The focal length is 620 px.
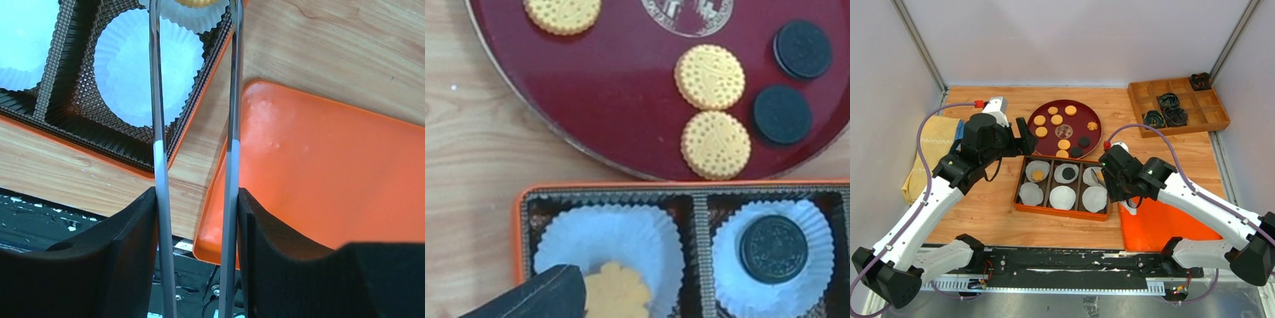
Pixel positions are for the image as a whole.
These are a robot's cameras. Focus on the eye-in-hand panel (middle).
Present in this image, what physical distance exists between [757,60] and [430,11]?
0.714 ft

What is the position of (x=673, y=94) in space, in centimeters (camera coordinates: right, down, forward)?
(2.6, -4.4, 42.9)

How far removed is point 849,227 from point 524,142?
8.51 inches

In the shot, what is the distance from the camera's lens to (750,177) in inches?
16.60

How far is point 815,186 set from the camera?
1.278ft

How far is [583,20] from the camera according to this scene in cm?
41.8

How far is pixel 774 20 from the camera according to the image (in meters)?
0.46

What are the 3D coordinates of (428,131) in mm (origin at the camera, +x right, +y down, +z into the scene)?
(-122, -15, 394)

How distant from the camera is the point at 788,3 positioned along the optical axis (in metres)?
0.47

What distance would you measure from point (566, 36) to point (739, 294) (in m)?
0.20

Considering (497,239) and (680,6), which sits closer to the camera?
(497,239)

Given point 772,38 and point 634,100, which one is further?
point 772,38

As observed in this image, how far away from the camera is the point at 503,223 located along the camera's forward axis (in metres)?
0.39

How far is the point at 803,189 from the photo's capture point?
1.274 ft

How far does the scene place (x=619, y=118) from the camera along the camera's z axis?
1.367 feet

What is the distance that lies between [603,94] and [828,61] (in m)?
0.17

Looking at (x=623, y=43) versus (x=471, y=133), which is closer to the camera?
(x=471, y=133)

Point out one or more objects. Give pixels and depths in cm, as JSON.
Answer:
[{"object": "orange cookie", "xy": [617, 297], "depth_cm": 37.2}, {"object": "dark red plate", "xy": [613, 75], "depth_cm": 42.4}, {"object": "black cookie", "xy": [774, 249], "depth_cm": 40.0}]
